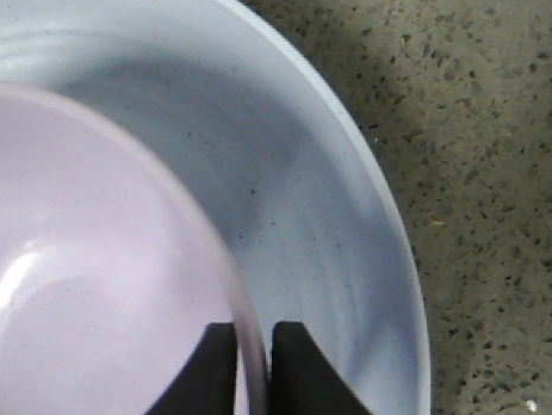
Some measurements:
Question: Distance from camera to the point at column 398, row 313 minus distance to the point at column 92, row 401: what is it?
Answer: Looks like -3.2 cm.

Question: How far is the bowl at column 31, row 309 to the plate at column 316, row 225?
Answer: The distance is about 8.7 cm.

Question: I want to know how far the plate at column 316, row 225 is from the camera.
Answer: 14.9 cm, roughly.

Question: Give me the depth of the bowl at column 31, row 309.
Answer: Somewhere near 16.9 cm.

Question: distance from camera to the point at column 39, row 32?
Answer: Roughly 17.1 cm from the viewpoint.

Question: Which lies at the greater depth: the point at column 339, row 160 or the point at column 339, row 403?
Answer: the point at column 339, row 160

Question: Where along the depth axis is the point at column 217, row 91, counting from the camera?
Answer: I'd say 15.8 cm.

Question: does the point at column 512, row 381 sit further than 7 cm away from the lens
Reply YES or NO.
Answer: YES.

